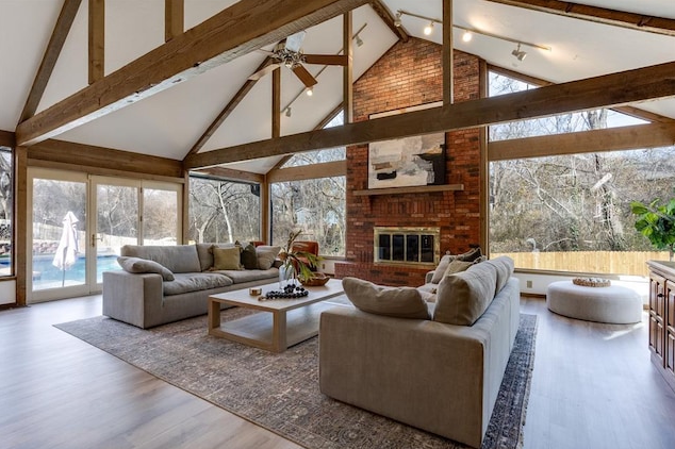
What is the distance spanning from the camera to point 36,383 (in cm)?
250

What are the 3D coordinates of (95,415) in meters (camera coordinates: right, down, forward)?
(-1.45, 1.15, 2.09)

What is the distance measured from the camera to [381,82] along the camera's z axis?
6.52m

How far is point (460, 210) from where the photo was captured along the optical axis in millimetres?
5607

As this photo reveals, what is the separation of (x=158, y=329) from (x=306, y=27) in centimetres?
330

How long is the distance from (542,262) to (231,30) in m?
5.20

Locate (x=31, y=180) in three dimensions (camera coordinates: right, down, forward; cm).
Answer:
(-436, -63, 497)

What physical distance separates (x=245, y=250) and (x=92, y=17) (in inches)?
129

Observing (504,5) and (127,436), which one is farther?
(504,5)

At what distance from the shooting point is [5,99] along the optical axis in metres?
4.46

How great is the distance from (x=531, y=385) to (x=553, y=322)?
1867mm

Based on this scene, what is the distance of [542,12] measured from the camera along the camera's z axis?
11.1 ft

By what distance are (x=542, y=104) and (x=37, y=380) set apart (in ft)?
15.3

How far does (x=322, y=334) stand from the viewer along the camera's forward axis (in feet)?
7.41

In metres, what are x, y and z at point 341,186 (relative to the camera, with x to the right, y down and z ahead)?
(0.08, -0.80, 7.39)

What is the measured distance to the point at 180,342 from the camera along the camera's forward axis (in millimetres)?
3316

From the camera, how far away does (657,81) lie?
264 centimetres

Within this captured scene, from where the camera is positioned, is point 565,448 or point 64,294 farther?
point 64,294

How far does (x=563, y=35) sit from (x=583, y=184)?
2.33 m

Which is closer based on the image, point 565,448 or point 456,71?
point 565,448

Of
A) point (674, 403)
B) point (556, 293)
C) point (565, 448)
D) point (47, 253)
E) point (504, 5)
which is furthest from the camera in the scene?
point (47, 253)

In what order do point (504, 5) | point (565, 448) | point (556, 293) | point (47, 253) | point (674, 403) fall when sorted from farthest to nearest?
point (47, 253)
point (556, 293)
point (504, 5)
point (674, 403)
point (565, 448)

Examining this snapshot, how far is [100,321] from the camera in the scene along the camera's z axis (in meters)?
3.99
